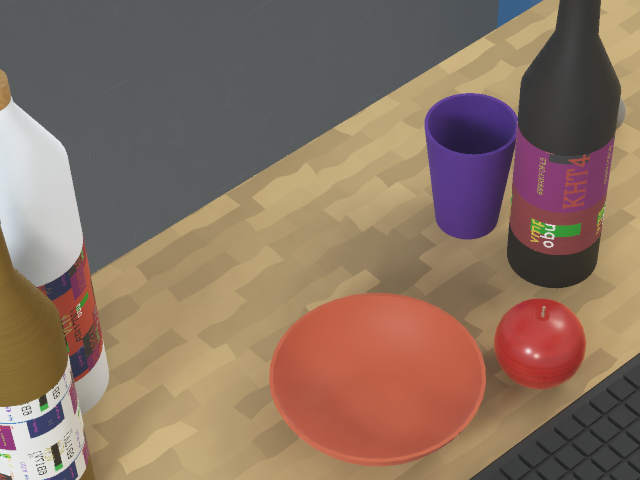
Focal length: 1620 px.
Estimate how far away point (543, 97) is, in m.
1.205
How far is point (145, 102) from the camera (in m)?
2.808
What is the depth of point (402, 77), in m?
2.835
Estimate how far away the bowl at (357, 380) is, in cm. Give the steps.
True size ≈ 16.3 cm
Edges: (269, 380), (485, 380)
Size in pixels = 485 - 269 = 216 px
Depth = focal length × true size / size in pixels = 1620 × 16.3 / 216 = 122.2 cm
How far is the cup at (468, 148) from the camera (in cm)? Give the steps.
True size ≈ 12.5 cm
Edges: (461, 238), (473, 93)
Size in pixels = √((473 - 461)² + (238 - 93)²) = 145 px
Depth = focal length × true size / size in pixels = 1620 × 12.5 / 145 = 139.7 cm
